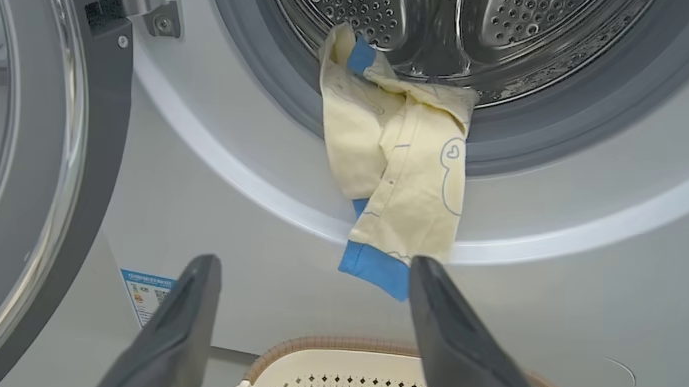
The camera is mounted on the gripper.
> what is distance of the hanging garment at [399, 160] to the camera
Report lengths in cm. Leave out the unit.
35.8
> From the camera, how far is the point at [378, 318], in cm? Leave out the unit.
47.9
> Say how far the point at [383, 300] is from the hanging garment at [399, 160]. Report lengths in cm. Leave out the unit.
16.1
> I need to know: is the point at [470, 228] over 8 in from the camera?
Yes
